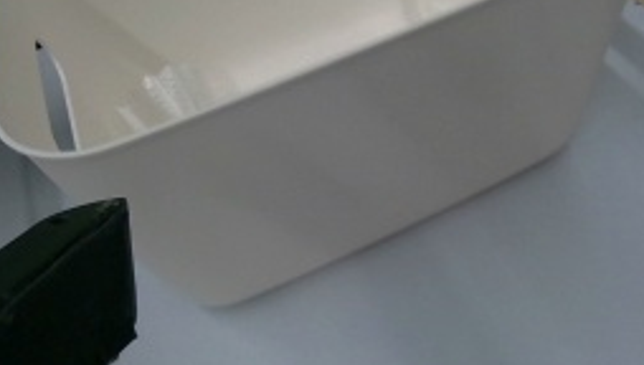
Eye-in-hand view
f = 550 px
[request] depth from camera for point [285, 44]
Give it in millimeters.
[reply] 373 millimeters or so.
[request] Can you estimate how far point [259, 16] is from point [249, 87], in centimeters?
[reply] Roughly 4.8 centimeters.
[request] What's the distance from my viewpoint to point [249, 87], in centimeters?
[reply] Looks like 37.5 centimeters.
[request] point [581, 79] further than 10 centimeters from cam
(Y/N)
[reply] Y.
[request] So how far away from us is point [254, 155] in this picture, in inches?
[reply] Estimated at 7.6 inches.
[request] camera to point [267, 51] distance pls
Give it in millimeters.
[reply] 370 millimeters, roughly.
